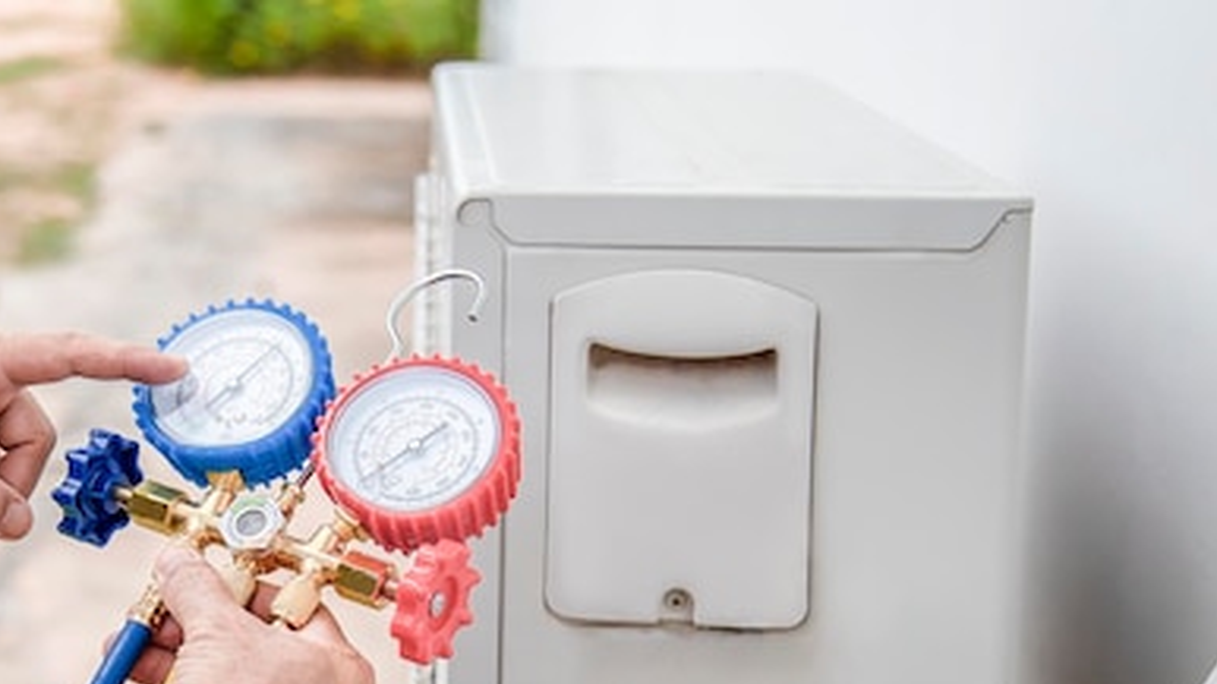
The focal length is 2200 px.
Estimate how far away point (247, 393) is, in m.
1.017
